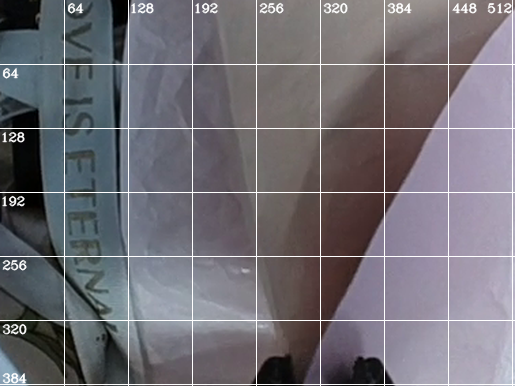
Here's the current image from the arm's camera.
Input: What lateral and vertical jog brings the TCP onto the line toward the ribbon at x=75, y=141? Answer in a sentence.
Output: The gripper is lined up with the ribbon at x=75, y=141 once it moves 7.7 cm to the left and 3.3 cm up.
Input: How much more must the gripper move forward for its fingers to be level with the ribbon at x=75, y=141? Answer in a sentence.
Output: In the pointing direction, the distance still to close between the jaws and the ribbon at x=75, y=141 is 5.5 cm.
